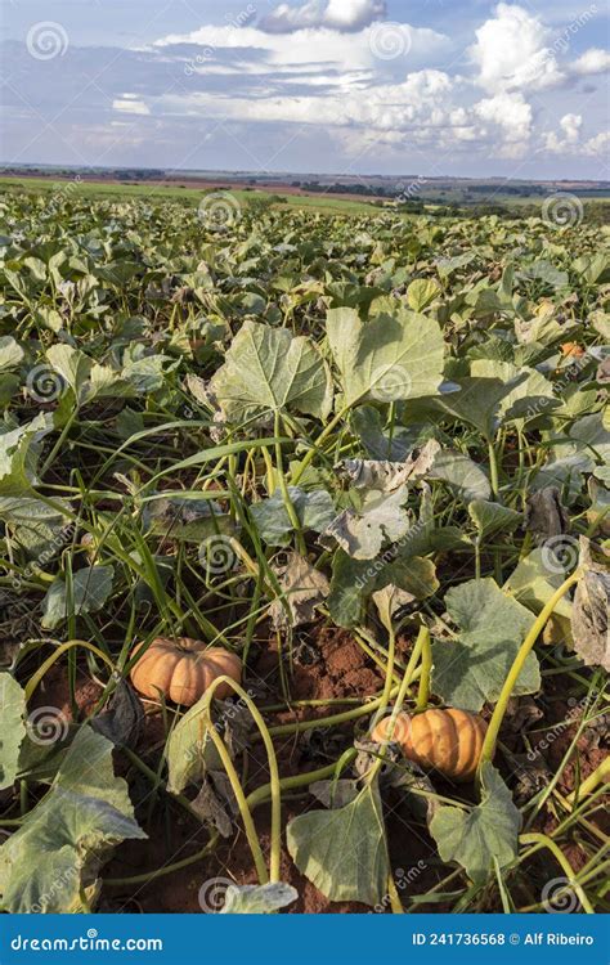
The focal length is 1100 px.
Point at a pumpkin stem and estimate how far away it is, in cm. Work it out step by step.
Position in the image: (519, 668)
Edge pixels: (478, 776), (575, 570)
Span in the image = sqrt((575 - 478)^2 + (776 - 570)^2) = 228 px
True span: about 36.1 cm
Distance = focal length * true span / span in the image = 1100 * 36.1 / 228 = 174.2 cm
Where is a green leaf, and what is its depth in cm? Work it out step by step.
Position in the image: (481, 646)
Edge pixels: (471, 709), (493, 580)
Span in the image = sqrt((493 - 471)^2 + (709 - 580)^2) = 131 px
True span: about 22.4 cm
Distance = focal length * true span / span in the image = 1100 * 22.4 / 131 = 188.1 cm
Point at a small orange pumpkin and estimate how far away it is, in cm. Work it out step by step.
Position in the image: (438, 740)
Edge pixels: (375, 727), (480, 749)
Span in the image = sqrt((480 - 375)^2 + (749 - 727)^2) = 107 px
True span: about 18.3 cm
Distance = focal length * true span / span in the image = 1100 * 18.3 / 107 = 188.1 cm
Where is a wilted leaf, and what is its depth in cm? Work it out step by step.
Position in the image: (344, 849)
Edge pixels: (330, 811), (364, 903)
Span in the image = sqrt((364 - 330)^2 + (903 - 811)^2) = 98 px
True span: about 15.1 cm
Distance = focal length * true span / span in the image = 1100 * 15.1 / 98 = 169.5 cm
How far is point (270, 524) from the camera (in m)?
2.030
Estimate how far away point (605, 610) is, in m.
1.620
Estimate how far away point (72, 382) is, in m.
2.523
